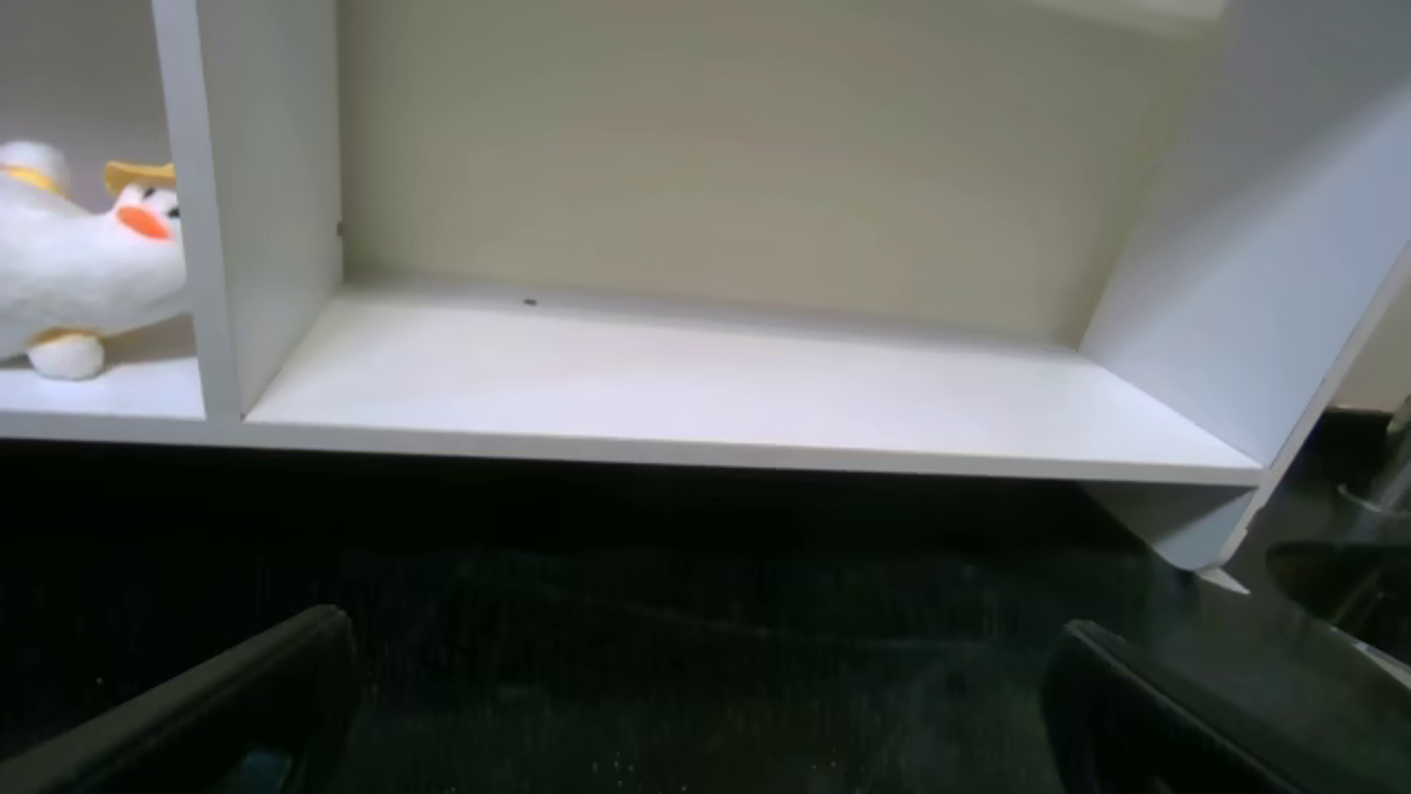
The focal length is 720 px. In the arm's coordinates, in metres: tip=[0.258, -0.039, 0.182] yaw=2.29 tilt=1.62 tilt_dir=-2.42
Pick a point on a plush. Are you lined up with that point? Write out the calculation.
Plush: pixel (80, 243)
Going straight down, the gripper lands: below the image
Offset right in the image ~ -0.252 m
Offset up in the image ~ 0.207 m
Image right, in the arm's axes = (cos(yaw), sin(yaw)) = (cos(2.29), sin(2.29)) = (-0.659, 0.752)
Image up, in the arm's axes = (-sin(yaw), cos(yaw)) = (-0.752, -0.659)
Move = offset right * image right + offset up * image up = -0.252 * (-0.659, 0.752) + 0.207 * (-0.752, -0.659) = (0.010, -0.326) m
Target = tip + move = (0.258, -0.039) + (0.010, -0.326) = (0.268, -0.365) m
Length of the move = sqrt(0.010**2 + (-0.326)**2) = 0.326 m
Lined up (within 0.02 m)? 0.326 >= 0.02, so no
